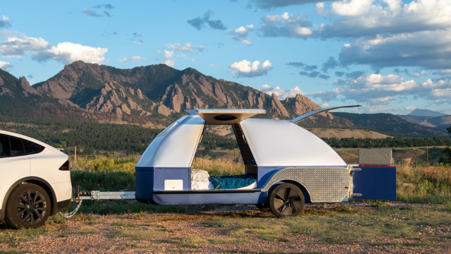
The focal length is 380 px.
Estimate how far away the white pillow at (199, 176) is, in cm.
762.1
